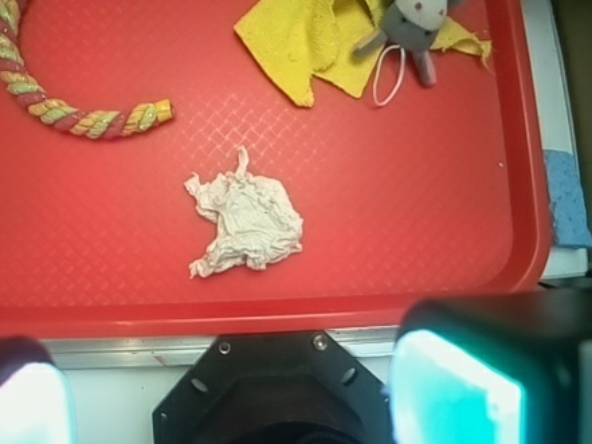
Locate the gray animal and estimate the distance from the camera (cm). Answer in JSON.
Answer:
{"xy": [415, 14], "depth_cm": 27.9}

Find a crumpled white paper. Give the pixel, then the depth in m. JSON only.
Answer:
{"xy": [244, 223], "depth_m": 0.274}

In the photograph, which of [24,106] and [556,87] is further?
[556,87]

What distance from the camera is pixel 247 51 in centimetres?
30.1

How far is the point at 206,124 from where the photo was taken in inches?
11.53

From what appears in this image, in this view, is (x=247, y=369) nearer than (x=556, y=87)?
Yes

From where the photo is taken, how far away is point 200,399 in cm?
26.0

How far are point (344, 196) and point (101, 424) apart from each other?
22.0 centimetres

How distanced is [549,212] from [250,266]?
20.7 centimetres

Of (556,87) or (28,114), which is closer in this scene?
(28,114)

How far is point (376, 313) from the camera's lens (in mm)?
290

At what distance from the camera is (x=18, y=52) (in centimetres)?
27.6

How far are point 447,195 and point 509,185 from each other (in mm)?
47

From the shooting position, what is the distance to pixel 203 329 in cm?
27.6

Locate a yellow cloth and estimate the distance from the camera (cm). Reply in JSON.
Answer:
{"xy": [318, 27], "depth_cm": 29.2}

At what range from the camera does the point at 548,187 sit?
31.8 centimetres

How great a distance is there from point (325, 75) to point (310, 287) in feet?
0.47

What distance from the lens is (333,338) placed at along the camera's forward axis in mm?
294

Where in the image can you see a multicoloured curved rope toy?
(19, 85)

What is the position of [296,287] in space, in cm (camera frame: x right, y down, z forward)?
(0.0, 4.3, 29.5)

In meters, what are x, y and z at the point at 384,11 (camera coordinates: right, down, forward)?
(0.060, -0.141, 0.297)
